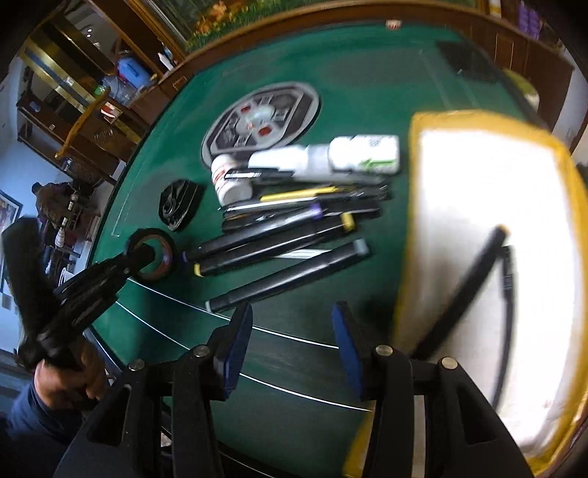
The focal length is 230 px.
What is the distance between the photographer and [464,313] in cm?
11.9

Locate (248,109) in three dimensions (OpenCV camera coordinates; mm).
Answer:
(-70, -219, 304)

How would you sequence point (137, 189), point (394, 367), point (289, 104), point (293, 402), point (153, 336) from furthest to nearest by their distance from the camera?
point (137, 189), point (289, 104), point (153, 336), point (293, 402), point (394, 367)

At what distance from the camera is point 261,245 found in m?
0.189

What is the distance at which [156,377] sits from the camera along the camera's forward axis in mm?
63

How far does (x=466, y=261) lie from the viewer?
132 millimetres

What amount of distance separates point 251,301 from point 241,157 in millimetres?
177

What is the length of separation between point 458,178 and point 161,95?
5.610 ft

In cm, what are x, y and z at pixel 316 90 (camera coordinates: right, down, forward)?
(3.3, -22.5, 26.6)

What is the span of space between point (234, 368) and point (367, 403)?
0.375 ft

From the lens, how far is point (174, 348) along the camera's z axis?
0.203 meters

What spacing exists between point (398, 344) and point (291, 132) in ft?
0.803

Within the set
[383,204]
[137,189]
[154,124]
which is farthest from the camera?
[154,124]

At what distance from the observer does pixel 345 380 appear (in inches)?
5.56

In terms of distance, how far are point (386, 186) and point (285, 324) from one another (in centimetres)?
13.9

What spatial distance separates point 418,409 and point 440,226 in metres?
0.138

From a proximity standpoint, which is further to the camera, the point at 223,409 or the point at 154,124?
the point at 154,124

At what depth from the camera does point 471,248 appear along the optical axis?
0.437 ft

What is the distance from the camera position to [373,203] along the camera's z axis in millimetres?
168

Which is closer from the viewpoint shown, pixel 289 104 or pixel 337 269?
pixel 337 269

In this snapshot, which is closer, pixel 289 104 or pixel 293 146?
pixel 293 146

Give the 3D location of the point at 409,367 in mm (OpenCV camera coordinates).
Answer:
(41, 42, 63)

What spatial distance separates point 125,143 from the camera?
851mm
